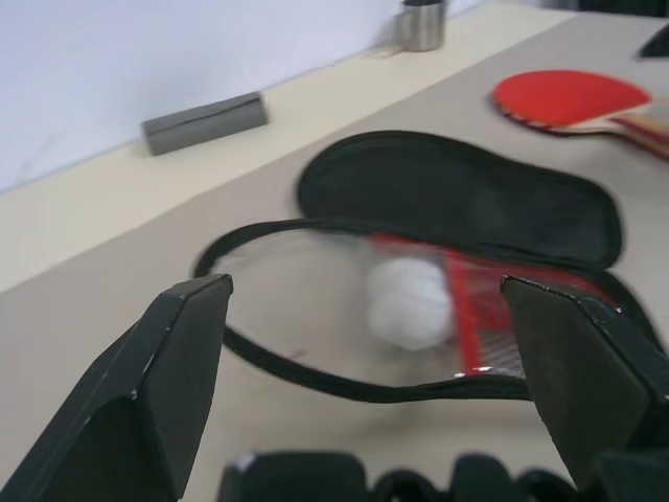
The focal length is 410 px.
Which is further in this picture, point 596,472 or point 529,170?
point 529,170

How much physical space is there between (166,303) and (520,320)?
0.078m

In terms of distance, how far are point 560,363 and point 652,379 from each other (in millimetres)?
19

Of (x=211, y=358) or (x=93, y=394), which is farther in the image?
(x=211, y=358)

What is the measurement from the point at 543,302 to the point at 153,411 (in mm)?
76

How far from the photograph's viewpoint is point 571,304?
77 mm

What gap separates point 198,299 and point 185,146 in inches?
18.53

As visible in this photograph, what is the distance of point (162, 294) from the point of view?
0.080 meters

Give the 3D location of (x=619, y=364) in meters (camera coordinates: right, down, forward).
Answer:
(0.044, 0.018, 0.064)

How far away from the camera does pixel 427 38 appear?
0.684m

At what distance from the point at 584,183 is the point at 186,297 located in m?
0.365

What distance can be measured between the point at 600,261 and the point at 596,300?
240 mm

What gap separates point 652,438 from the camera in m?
0.061

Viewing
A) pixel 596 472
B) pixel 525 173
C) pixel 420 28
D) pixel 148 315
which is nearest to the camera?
pixel 596 472

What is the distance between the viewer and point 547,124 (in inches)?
16.77

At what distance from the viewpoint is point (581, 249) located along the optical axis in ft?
0.949

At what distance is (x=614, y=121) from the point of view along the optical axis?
0.408 metres

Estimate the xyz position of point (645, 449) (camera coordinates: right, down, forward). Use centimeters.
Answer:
(4.5, 2.9, 6.1)

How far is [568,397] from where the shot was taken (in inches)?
3.04

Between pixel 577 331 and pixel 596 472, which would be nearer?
pixel 596 472

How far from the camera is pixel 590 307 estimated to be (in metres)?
0.075

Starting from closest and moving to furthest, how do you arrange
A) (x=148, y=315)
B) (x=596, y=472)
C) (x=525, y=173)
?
(x=596, y=472)
(x=148, y=315)
(x=525, y=173)

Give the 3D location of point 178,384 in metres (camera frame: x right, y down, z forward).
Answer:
(-0.027, 0.022, 0.069)
